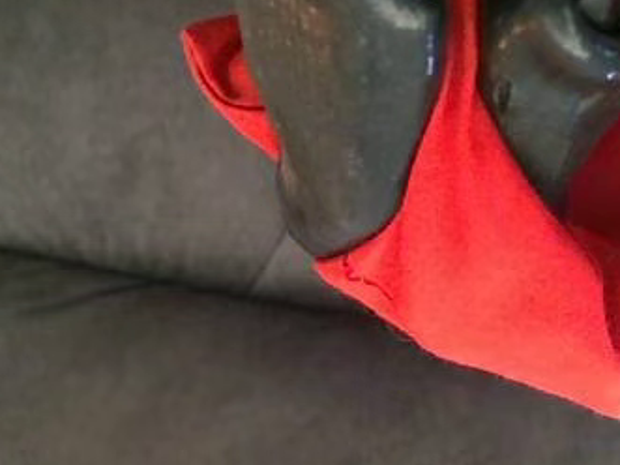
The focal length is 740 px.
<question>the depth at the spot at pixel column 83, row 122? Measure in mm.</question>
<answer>479 millimetres</answer>
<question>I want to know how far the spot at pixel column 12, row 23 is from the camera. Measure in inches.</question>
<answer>19.0 inches</answer>
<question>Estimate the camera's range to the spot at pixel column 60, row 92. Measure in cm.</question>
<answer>47.8 centimetres</answer>
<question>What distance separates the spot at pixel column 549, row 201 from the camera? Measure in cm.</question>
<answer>6.5 centimetres</answer>
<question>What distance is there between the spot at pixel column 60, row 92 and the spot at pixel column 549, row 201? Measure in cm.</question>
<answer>45.4 centimetres</answer>
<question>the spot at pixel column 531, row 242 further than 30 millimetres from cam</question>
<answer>yes</answer>
